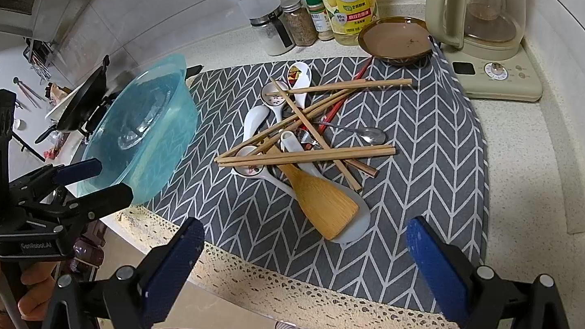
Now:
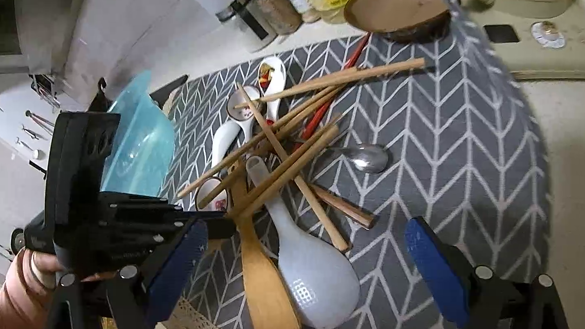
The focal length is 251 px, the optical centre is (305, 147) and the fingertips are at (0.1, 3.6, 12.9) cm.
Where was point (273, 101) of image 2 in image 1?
[300, 94]
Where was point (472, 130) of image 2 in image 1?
[438, 124]
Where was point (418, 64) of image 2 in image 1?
[406, 82]
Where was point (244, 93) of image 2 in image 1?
[276, 85]
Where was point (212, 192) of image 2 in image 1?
[249, 154]
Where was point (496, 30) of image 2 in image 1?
[461, 65]
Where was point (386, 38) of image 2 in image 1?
[385, 62]
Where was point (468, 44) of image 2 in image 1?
[441, 73]
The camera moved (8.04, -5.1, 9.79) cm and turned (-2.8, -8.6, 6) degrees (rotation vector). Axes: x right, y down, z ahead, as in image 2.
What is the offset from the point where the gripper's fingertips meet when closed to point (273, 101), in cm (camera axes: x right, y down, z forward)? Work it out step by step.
Same point in image 1: (300, 94)
Lens distortion: small
Without the rotation = (300, 94) rotated by (2.8, 8.6, -6) degrees = (332, 79)
Shift in x = 332 − 273 = 59 px
Pixels from centre = 332 − 305 = 27 px
Depth = (focal length × move right − pixels from centre × move ahead) / shift = (251 × 8.04 − 27 × 9.79) / 59 = (2018.04 − 264.33) / 59 = 1753.71 / 59 = 29.7 cm
Right of the camera = (x − centre x) × depth / focal length = (273 − 305) × 29.7 / 251 = -3.8 cm
Down from the camera = (y − centre y) × depth / focal length = (101 − 147) × 29.7 / 251 = -5.4 cm
From the fingertips = (right, down, depth) − fingertips = (-3.8, -5.4, 29.7) − (0.1, 3.6, 12.9) = (-3.9, -9.0, 16.8) cm
If I closed now, would that point be between the fingertips? no
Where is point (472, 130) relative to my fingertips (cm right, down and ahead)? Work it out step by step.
Same point in image 1: (438, 124)
Lens distortion: too large to triangulate
Estimated depth ≈ 17.1 cm
Right of the camera ≈ 13.6 cm
Down from the camera ≈ -1.4 cm
From the fingertips = (right, down, depth) − fingertips = (13.6, -1.4, 17.1) − (0.1, 3.6, 12.9) = (13.5, -5.0, 4.2) cm
If I closed now, would that point be between the fingertips? no
